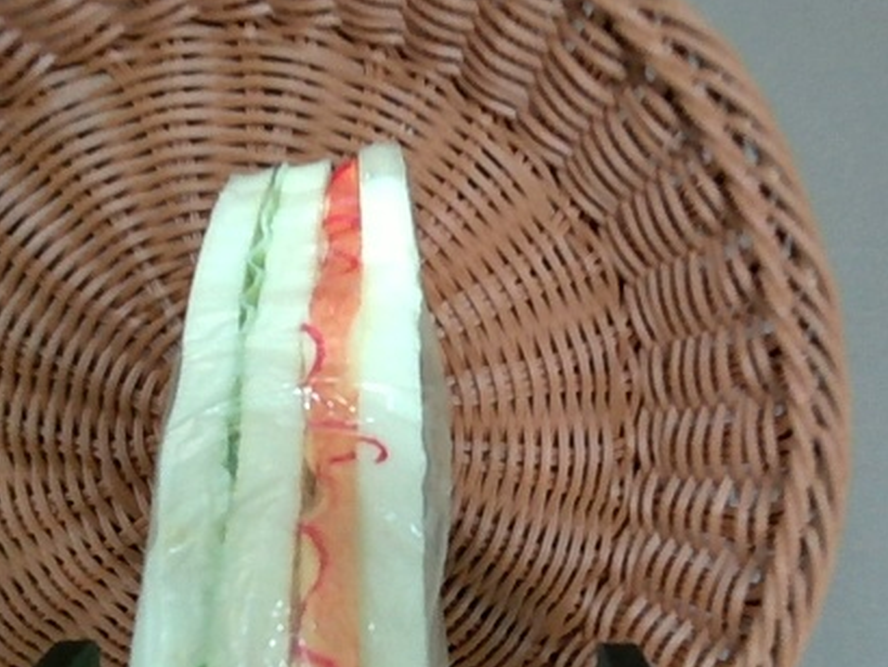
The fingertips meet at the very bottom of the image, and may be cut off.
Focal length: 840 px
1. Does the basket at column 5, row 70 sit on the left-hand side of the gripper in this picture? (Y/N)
Y
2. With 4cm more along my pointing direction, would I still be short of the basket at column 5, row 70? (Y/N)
Y
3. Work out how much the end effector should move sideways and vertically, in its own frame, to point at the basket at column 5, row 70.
left: 9.4cm, up: 12.3cm
